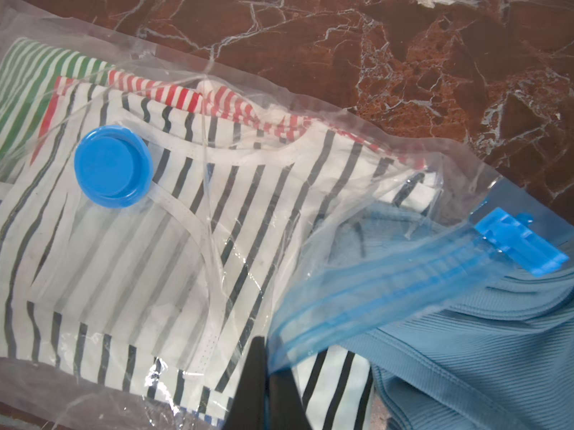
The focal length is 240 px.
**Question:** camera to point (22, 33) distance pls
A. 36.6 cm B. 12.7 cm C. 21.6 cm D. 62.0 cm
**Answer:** C

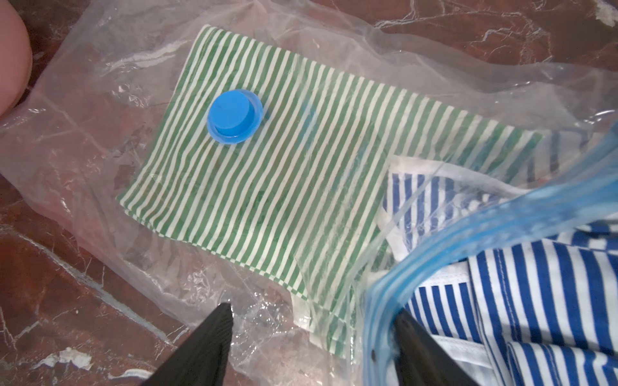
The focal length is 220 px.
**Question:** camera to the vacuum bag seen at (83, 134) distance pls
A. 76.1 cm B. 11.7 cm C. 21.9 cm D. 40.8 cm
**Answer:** C

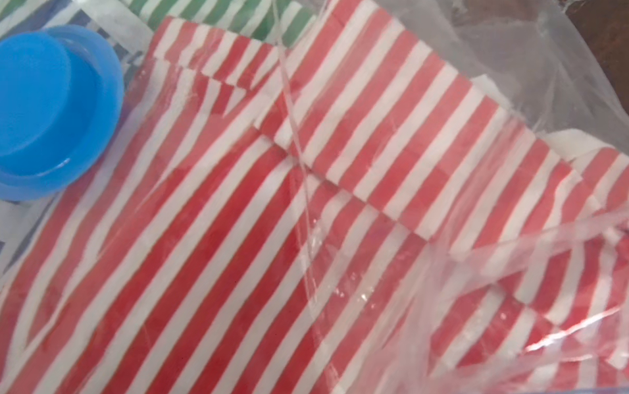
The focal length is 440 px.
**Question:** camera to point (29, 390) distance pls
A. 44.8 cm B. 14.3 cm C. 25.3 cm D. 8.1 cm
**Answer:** B

